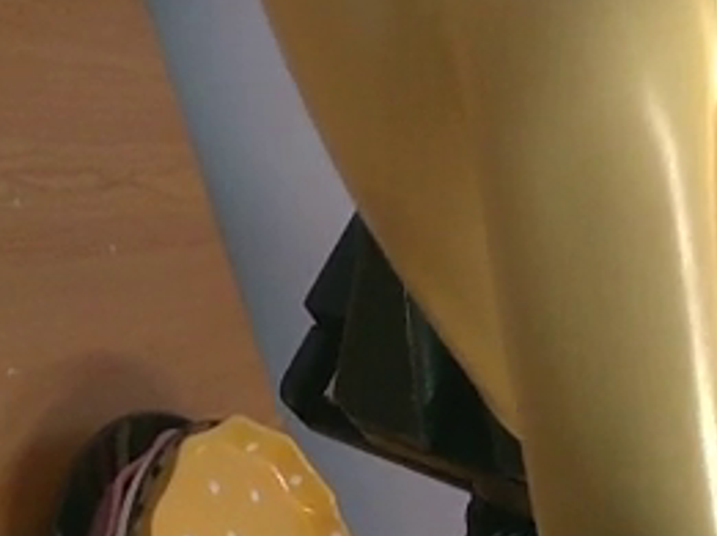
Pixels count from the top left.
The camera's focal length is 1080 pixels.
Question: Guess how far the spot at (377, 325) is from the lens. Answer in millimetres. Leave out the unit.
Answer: 181

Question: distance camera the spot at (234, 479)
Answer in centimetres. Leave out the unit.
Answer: 58.5

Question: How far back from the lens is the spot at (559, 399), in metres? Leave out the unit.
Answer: 0.079

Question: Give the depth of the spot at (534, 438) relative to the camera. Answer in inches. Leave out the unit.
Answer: 3.2

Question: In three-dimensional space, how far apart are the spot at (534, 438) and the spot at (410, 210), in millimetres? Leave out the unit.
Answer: 24

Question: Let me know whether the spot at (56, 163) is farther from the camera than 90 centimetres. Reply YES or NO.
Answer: NO

